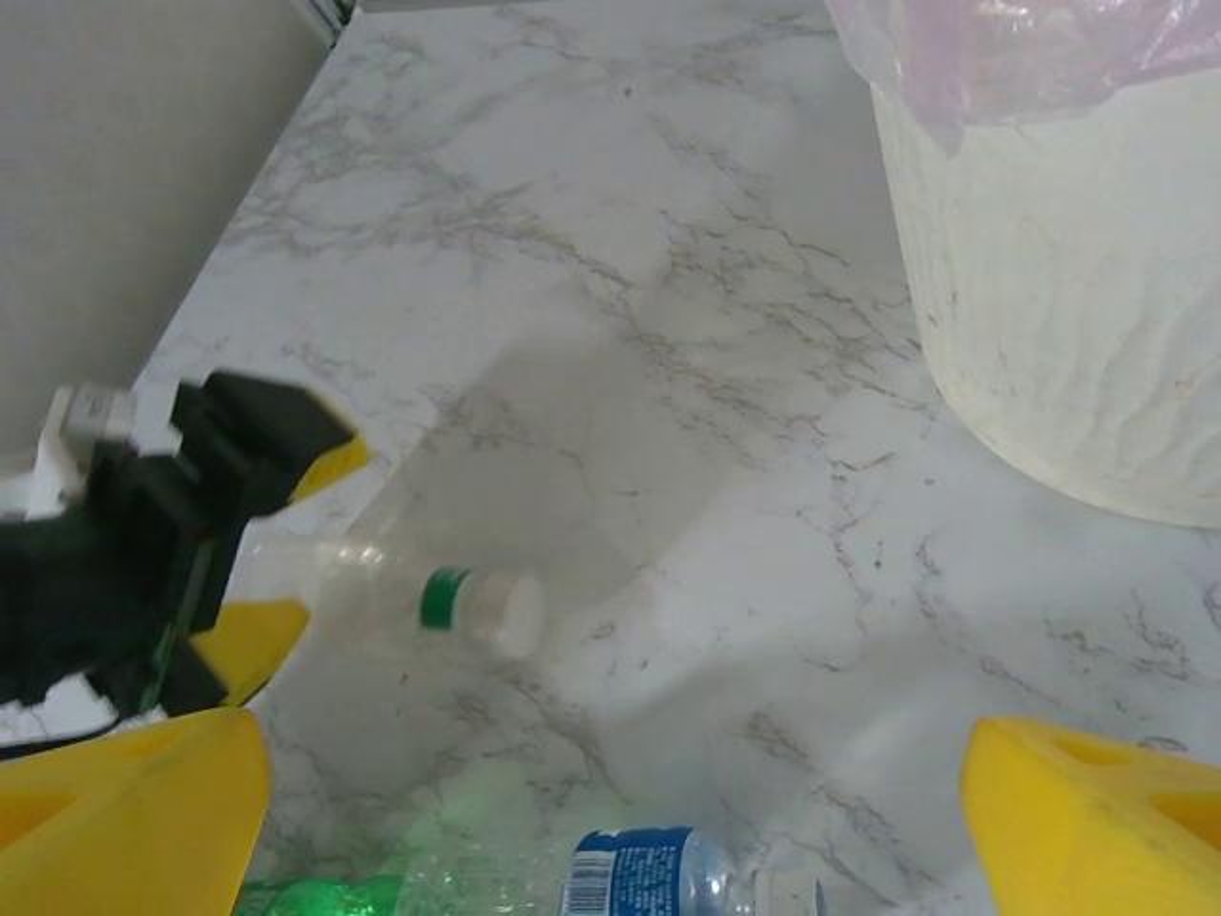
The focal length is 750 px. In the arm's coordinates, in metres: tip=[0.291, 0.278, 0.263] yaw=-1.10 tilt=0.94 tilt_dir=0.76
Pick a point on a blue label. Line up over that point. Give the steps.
Blue label: at (620, 873)
Where the gripper would land: (846, 807)
Gap right in the picture: about -0.075 m
Gap up in the picture: about -0.022 m
Picture right, in the arm's axes = (cos(yaw), sin(yaw)) = (cos(-1.10), sin(-1.10)) = (0.454, -0.891)
Picture up, in the arm's axes = (-sin(yaw), cos(yaw)) = (0.891, 0.454)
Move = gap right * picture right + gap up * picture up = -0.075 * (0.454, -0.891) + (-0.022) * (0.891, 0.454) = (-0.054, 0.057) m
Goal = tip + move = (0.291, 0.278) + (-0.054, 0.057) = (0.237, 0.335) m
Distance to move = sqrt((-0.054)^2 + 0.057^2) = 0.079 m
Lined up before moving (within 0.02 m)? 0.079 >= 0.02, so no
